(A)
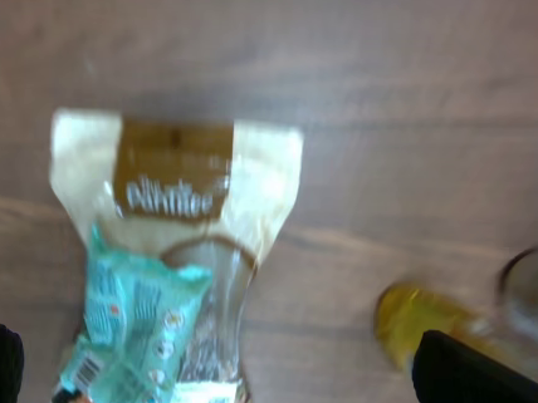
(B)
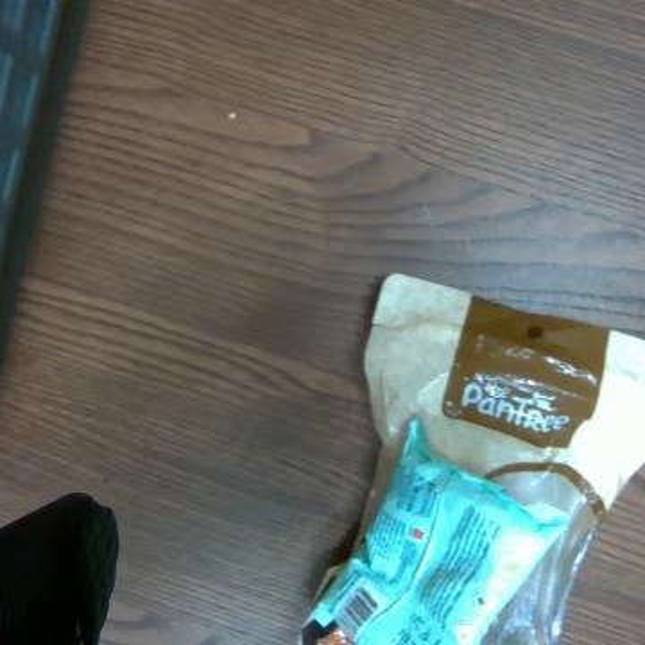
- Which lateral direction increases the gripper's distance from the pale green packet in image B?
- Left
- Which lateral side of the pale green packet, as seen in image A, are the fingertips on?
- Right
